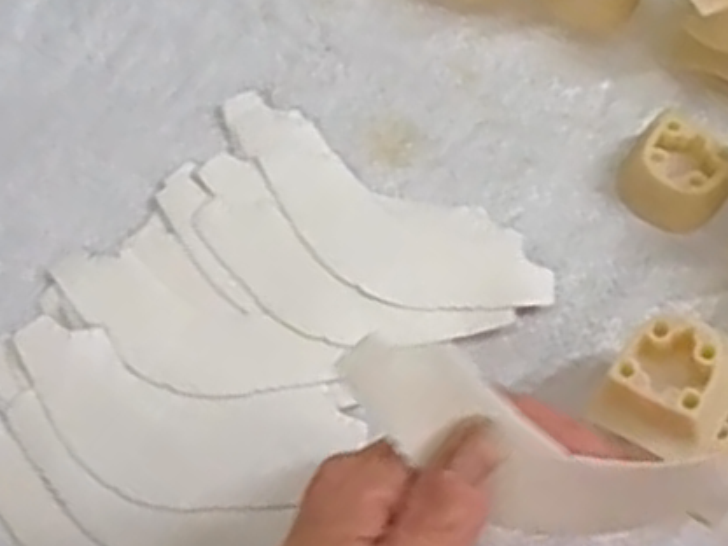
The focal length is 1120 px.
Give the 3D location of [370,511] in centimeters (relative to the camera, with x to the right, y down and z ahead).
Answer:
(0.2, 5.8, 27.5)

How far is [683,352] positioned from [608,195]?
3.50 inches

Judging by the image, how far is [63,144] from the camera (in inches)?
16.86

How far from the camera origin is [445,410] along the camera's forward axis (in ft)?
0.90

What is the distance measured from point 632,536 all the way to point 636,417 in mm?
46

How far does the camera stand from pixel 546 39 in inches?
17.56

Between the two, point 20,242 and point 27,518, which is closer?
point 27,518

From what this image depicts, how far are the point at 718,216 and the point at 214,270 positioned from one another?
0.19m

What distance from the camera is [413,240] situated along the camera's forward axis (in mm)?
406

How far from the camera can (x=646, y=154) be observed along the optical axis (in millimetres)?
403

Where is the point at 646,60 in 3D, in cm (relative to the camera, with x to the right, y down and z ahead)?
(11.2, -8.4, 44.0)

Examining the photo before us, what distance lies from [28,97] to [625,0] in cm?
23.8

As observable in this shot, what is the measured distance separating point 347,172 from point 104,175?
92 mm

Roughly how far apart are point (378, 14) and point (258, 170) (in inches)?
3.33

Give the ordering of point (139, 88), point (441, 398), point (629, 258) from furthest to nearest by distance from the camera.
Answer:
point (139, 88) > point (629, 258) > point (441, 398)

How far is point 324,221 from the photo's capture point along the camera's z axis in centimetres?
41.0

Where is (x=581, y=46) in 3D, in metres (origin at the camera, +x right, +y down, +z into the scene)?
(0.087, -0.091, 0.445)

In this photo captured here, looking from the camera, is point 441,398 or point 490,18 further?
point 490,18

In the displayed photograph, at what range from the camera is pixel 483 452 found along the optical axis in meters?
0.27

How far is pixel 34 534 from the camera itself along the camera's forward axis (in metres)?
0.36

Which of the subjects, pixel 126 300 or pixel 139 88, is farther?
pixel 139 88

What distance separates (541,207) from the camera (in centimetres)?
41.4

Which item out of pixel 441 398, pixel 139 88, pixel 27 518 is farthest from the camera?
pixel 139 88
